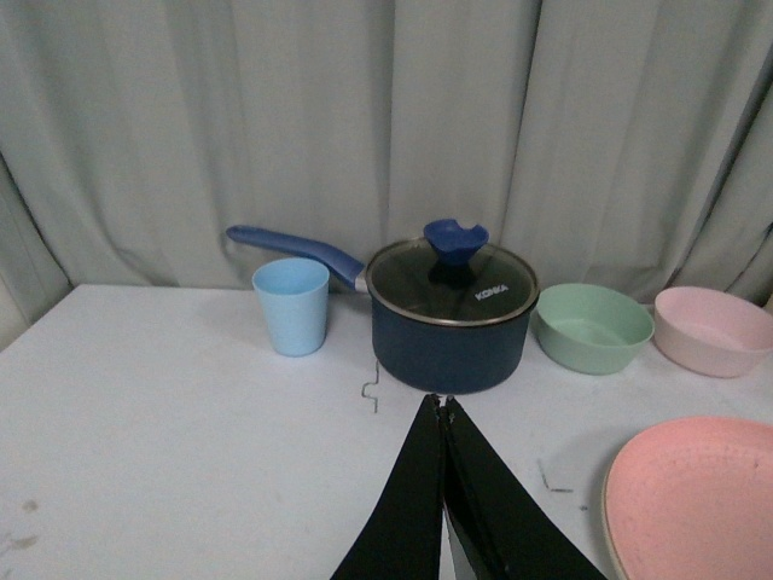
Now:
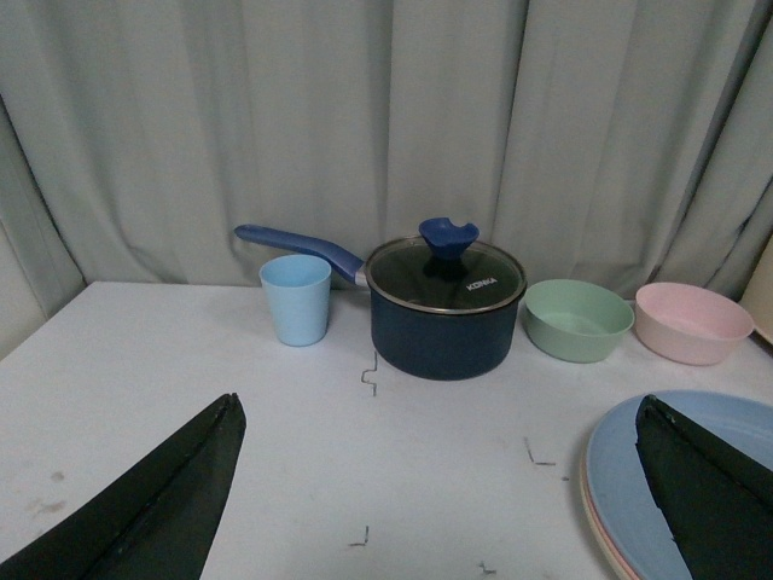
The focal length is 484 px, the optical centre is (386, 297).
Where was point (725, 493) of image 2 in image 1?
on the gripper
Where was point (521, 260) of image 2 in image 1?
[532, 264]
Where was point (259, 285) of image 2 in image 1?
[252, 290]
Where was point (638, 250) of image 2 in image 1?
[657, 253]
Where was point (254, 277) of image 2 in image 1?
[247, 281]
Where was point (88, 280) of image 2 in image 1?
[74, 283]
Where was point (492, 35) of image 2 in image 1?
[504, 20]
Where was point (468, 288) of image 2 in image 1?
[476, 296]
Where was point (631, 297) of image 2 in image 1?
[649, 302]
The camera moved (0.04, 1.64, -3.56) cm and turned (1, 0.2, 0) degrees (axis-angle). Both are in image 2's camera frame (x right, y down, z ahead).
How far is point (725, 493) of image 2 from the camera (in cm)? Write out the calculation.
In image 1: it moves with the camera, so can't triangulate
Depth ≈ 7.7 cm
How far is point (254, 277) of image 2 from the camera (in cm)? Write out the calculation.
In image 1: (247, 281)
Lens distortion: small
Corrected for the turn = (247, 281) rotated by (-1, -0.2, 0) degrees = (245, 289)
Parallax in y = 289 − 277 = 12 px
Pixels from centre = 289 − 297 = -8 px
Depth = (focal length × move down − pixels from centre × move ahead) ÷ parallax = (484 × 1.64 − (-8) × (-3.56)) ÷ 12 = (793.76 − 28.48) ÷ 12 = 765.28 ÷ 12 = 63.8 cm
